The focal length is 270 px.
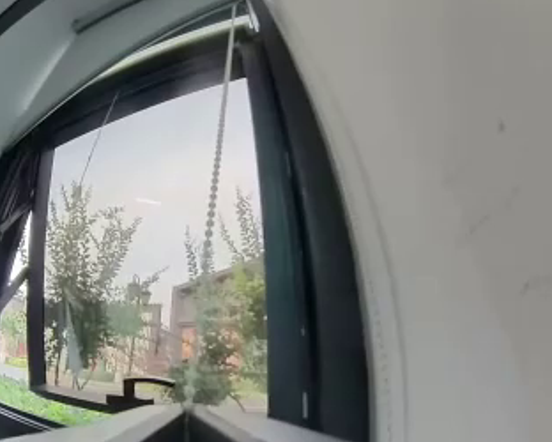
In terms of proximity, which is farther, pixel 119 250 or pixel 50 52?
pixel 50 52

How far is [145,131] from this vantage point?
2.006 ft

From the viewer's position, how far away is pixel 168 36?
1.955 feet

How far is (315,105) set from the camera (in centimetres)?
34.3

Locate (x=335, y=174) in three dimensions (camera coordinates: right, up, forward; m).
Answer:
(0.061, 0.048, 0.287)

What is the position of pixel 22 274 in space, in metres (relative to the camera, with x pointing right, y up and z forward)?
(-0.669, -0.120, 0.495)

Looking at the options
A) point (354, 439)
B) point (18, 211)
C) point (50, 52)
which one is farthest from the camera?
point (50, 52)

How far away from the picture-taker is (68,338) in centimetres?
46.6

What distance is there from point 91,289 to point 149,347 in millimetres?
209

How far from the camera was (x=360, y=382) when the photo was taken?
0.599 ft

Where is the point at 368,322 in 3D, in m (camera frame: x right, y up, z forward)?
(0.074, -0.074, 0.200)

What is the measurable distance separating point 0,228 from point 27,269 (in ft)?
0.449

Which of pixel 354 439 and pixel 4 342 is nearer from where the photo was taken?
pixel 354 439

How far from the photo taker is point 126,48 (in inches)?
24.22

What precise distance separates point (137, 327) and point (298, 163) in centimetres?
45.0

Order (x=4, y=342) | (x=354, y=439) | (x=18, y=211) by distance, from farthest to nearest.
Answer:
1. (x=18, y=211)
2. (x=4, y=342)
3. (x=354, y=439)

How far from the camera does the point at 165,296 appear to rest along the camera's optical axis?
1.609 ft

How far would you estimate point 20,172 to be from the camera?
53.3 centimetres

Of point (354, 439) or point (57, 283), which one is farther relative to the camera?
point (57, 283)

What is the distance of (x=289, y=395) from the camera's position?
8.34 inches

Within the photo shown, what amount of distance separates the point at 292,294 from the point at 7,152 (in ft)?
2.788

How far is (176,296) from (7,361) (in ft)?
1.669

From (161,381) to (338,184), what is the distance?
475 mm
